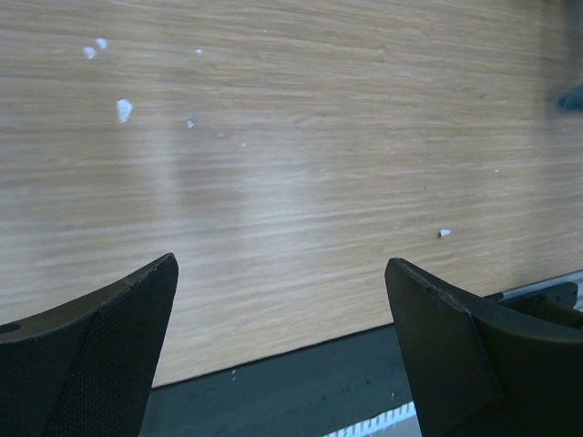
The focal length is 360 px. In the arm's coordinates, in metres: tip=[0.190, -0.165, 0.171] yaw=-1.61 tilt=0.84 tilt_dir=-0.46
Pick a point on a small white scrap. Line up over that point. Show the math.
Small white scrap: pixel (124, 105)
Spot straight below the gripper: (205, 219)
Error right in the picture: about -0.056 m
Error up in the picture: about 0.086 m
Picture right, in the arm's axes = (cos(yaw), sin(yaw)) = (cos(-1.61), sin(-1.61)) = (-0.039, -0.999)
Picture up, in the arm's axes = (-sin(yaw), cos(yaw)) = (0.999, -0.039)
Move = error right * picture right + error up * picture up = -0.056 * (-0.039, -0.999) + 0.086 * (0.999, -0.039) = (0.088, 0.053) m
Goal = tip + move = (0.190, -0.165) + (0.088, 0.053) = (0.278, -0.112) m
Distance to move = sqrt(0.088^2 + 0.053^2) = 0.103 m
Lined up before moving (within 0.02 m)? 0.103 >= 0.02, so no
